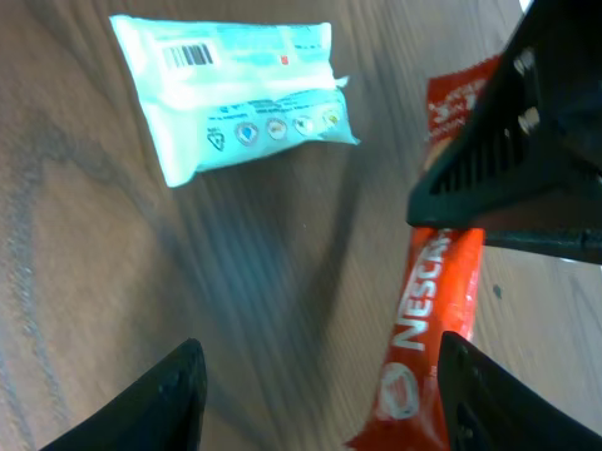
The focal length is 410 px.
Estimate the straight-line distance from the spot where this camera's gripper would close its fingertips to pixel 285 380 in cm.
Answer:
14.8

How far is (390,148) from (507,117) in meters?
0.198

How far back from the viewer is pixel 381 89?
317 millimetres

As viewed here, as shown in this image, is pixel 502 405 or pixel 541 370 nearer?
pixel 502 405

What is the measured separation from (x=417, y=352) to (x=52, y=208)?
0.158 meters

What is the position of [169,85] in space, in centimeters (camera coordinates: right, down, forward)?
(-6.4, -6.8, 20.0)

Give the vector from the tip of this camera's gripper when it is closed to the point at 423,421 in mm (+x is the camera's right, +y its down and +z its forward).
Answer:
(29, 17, 10)

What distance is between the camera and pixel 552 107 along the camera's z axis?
2.67 inches

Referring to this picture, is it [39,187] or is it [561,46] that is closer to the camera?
[561,46]

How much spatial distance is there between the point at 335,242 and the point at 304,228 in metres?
0.026

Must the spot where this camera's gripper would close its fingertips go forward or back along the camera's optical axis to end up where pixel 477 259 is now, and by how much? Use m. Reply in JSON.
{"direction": "forward", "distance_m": 0.030}

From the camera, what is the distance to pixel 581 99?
6.3 cm

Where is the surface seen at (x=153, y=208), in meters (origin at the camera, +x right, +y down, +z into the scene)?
(-0.072, -0.008, 0.201)

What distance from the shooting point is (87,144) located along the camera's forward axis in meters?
0.187

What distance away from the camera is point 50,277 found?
173mm

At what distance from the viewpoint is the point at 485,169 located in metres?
0.115

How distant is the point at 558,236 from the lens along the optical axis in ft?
0.358

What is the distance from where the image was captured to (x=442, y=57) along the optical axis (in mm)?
377

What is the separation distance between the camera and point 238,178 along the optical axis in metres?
0.232

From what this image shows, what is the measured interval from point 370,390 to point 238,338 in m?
0.106

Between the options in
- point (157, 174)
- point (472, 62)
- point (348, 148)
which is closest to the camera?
point (157, 174)

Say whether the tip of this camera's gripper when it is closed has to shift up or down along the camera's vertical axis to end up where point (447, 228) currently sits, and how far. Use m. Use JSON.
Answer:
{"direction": "up", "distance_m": 0.033}

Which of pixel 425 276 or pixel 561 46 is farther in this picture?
pixel 425 276

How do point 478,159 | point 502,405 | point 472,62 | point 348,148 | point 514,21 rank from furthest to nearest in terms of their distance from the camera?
point 514,21 > point 472,62 > point 348,148 > point 478,159 > point 502,405

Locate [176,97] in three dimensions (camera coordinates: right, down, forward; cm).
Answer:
(-6.1, -6.3, 20.0)

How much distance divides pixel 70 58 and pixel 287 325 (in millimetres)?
174

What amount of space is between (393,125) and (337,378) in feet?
0.635
